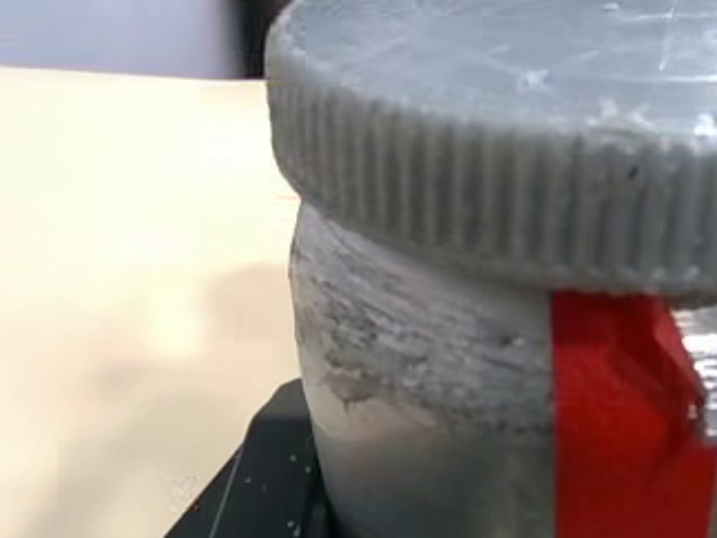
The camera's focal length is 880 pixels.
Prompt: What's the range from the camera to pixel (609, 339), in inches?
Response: Around 2 in.

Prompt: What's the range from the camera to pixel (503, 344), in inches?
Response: Around 2 in.

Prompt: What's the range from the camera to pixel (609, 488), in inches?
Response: Around 2 in.

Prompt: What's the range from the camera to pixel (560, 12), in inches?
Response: Around 3 in.

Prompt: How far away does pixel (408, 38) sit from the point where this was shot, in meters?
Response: Around 0.06 m.

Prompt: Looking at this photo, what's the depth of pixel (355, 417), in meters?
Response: Around 0.06 m.

